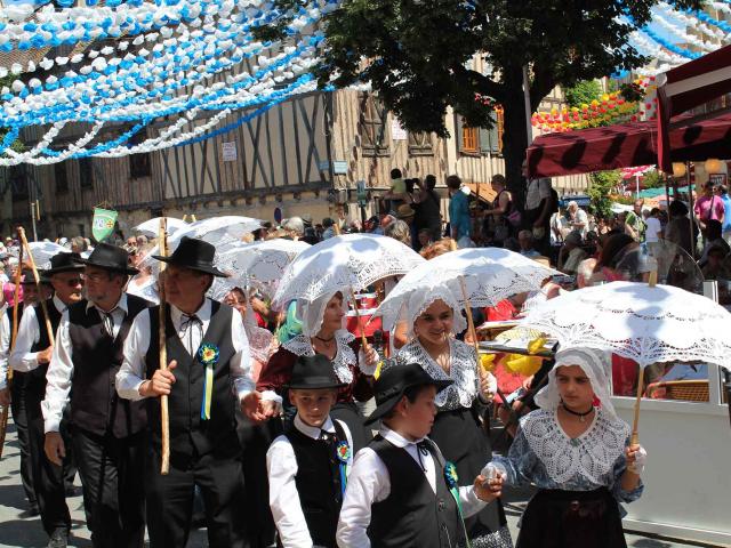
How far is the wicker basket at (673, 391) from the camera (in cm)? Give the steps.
Edge pixels: (646, 391), (709, 391)
Actual size ≈ 38.1 cm
Size in pixels = 709 - 646 = 63 px
Focal length ≈ 1110 px
Depth = focal length * actual size / size in pixels = 1110 * 38.1 / 63 = 671.3 cm
